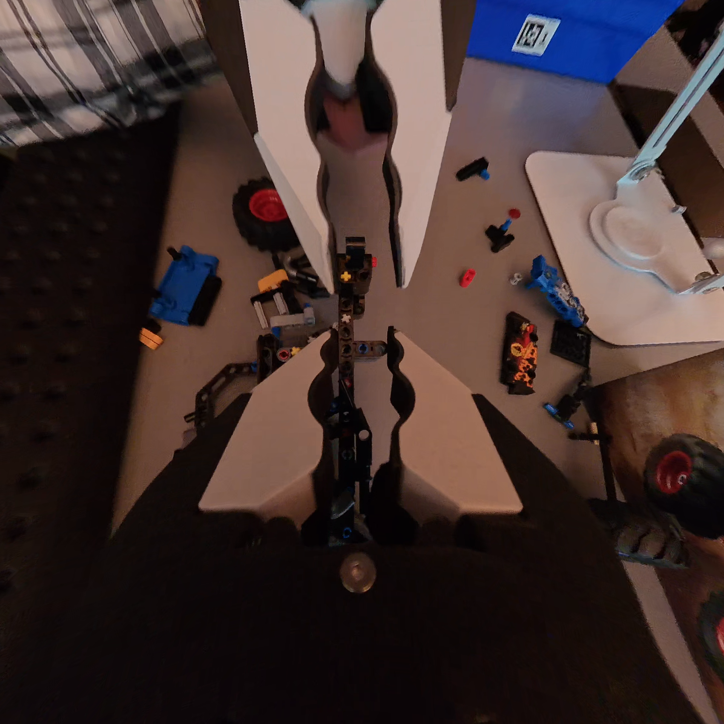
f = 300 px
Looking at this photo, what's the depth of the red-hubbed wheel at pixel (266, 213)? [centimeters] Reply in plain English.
From where the picture was taken, the red-hubbed wheel at pixel (266, 213) is about 22.9 cm away.
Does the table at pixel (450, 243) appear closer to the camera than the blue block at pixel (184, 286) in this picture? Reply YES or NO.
NO
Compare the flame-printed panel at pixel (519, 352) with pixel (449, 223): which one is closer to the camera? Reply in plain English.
Out of the flame-printed panel at pixel (519, 352) and pixel (449, 223), closest to the camera is the flame-printed panel at pixel (519, 352).
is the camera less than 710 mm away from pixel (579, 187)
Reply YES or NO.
YES
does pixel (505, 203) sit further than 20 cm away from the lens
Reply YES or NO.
YES
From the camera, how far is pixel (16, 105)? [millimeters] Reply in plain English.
From the viewpoint of this photo, pixel (16, 105) is 194 mm away.
